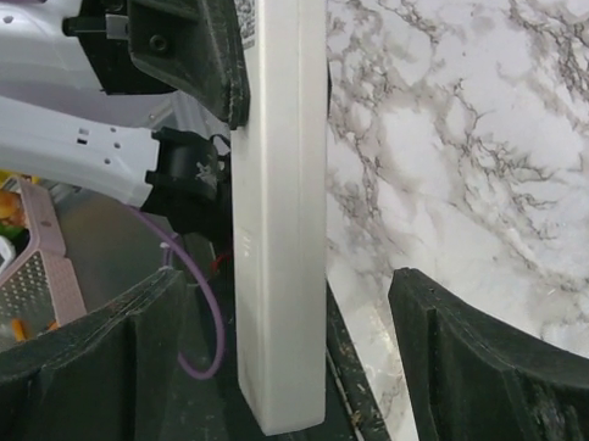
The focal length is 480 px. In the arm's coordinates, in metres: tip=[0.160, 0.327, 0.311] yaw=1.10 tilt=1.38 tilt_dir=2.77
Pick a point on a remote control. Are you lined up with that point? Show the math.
Remote control: at (282, 190)
Going straight down, the gripper lands at: (288, 278)
Error right in the image: about 0.015 m
Error up in the image: about 0.013 m
Image right, in the arm's axes = (cos(yaw), sin(yaw)) = (cos(1.10), sin(1.10)) = (0.454, 0.891)
Image up, in the arm's axes = (-sin(yaw), cos(yaw)) = (-0.891, 0.454)
Move = error right * image right + error up * image up = 0.015 * (0.454, 0.891) + 0.013 * (-0.891, 0.454) = (-0.005, 0.019) m
Goal = tip + move = (0.160, 0.327) + (-0.005, 0.019) = (0.155, 0.346) m
Distance to move = sqrt((-0.005)^2 + 0.019^2) = 0.01965 m
Lined up (within 0.02 m)? 0.01965 < 0.02, so yes
